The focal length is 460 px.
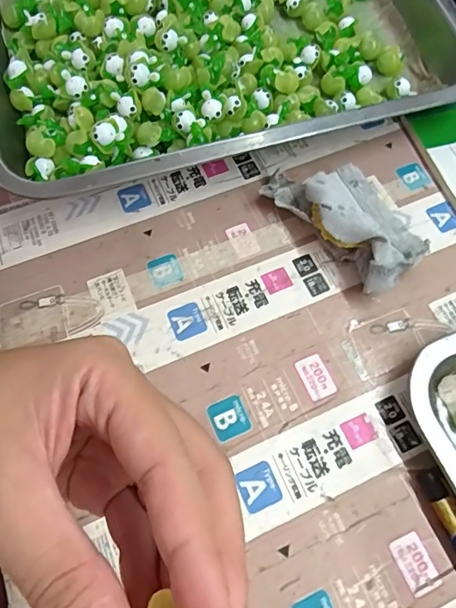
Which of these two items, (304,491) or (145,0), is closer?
(304,491)

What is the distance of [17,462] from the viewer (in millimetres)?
131

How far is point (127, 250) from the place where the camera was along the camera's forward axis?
29.3 centimetres

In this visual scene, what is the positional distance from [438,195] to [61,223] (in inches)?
10.37

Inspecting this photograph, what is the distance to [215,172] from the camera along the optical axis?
32.1 cm

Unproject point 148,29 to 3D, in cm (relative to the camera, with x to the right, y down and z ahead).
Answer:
(-6.0, -21.0, 32.4)

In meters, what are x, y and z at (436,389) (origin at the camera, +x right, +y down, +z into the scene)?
(0.114, 0.045, 0.277)

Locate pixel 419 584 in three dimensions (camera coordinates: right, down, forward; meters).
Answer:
(0.090, 0.131, 0.250)

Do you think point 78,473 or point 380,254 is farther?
point 380,254

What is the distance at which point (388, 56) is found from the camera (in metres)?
0.35

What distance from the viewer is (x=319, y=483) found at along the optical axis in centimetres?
25.9

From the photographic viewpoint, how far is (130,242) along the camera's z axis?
0.972 ft

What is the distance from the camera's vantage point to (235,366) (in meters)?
0.27

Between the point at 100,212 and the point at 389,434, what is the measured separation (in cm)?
22.0

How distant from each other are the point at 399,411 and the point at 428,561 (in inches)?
2.73

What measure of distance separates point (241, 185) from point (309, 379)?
0.14 meters

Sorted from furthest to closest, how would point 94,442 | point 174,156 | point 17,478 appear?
point 174,156, point 94,442, point 17,478

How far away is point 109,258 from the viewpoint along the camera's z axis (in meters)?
0.29

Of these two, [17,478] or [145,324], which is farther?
[145,324]

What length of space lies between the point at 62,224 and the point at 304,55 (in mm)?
229

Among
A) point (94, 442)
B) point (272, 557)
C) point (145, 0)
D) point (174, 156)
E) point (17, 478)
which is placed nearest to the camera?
point (17, 478)

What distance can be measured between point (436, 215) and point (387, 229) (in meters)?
0.05

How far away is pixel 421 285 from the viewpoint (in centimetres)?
30.4
